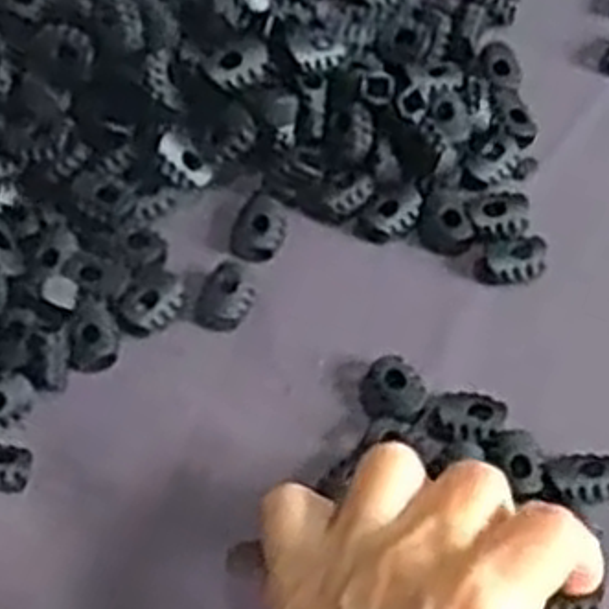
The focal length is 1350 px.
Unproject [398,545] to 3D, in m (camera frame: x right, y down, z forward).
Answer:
(0.023, 0.060, 0.335)

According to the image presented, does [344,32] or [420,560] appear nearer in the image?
[420,560]

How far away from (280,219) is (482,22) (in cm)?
11.5

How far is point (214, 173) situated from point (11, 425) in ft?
0.357

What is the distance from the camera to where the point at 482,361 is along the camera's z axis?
43.3cm

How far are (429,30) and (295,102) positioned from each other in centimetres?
6.6

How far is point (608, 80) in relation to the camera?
498 mm

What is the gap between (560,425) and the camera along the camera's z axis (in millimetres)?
422

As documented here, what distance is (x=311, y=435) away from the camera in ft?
1.394

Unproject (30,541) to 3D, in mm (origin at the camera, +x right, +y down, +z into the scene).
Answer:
(-79, 69, 401)

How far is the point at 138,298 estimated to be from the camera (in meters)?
0.445

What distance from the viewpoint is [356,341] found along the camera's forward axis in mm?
438

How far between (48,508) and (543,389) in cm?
15.7

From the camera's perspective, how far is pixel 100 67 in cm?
46.1

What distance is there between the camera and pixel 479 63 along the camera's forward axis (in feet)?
1.612

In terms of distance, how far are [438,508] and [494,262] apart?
0.409ft

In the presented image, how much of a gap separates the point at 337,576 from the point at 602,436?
12.0 centimetres

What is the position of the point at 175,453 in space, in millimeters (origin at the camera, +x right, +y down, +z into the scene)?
(-39, 46, 418)

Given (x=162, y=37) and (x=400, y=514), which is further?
(x=162, y=37)

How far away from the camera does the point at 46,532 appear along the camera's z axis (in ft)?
1.321
